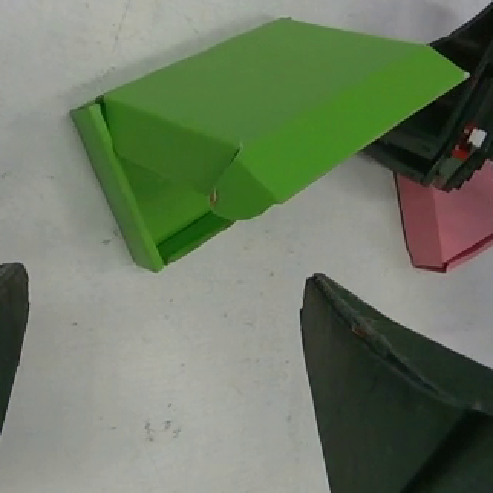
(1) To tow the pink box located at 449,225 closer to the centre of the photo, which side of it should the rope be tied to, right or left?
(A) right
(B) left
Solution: (B) left
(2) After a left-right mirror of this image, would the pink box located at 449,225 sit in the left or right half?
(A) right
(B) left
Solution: (B) left
